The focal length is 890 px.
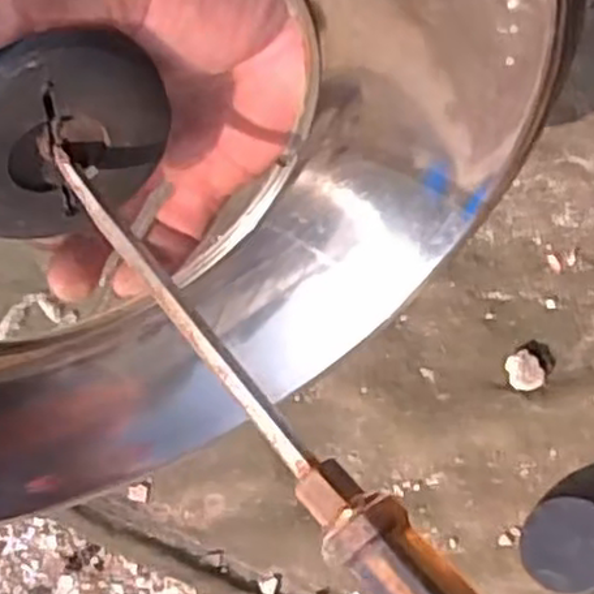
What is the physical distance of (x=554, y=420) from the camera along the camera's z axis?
573 mm

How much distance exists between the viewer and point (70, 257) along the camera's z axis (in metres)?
0.301

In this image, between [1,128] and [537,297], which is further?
[537,297]

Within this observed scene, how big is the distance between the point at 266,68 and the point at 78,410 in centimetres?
12.8

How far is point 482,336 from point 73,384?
0.355 m

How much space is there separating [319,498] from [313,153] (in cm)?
12.5

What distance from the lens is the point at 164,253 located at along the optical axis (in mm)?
322

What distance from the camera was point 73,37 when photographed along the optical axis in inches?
8.82

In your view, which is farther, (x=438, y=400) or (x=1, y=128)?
(x=438, y=400)

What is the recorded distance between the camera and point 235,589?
0.551m

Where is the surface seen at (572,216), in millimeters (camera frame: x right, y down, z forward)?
(183, -53, 605)

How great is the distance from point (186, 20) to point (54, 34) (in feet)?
0.124

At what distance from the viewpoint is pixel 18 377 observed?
0.919 feet

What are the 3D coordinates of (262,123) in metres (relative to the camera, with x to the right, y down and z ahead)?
(-0.011, -0.055, 0.284)

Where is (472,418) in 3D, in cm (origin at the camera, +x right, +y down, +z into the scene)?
(11.1, 7.8, 57.0)

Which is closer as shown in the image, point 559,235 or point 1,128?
point 1,128

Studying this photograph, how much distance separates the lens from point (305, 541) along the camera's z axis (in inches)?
21.87

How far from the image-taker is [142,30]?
240 mm

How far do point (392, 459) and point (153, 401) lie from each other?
0.929 ft

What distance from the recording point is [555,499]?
1.816 ft

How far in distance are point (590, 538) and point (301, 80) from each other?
38.2cm
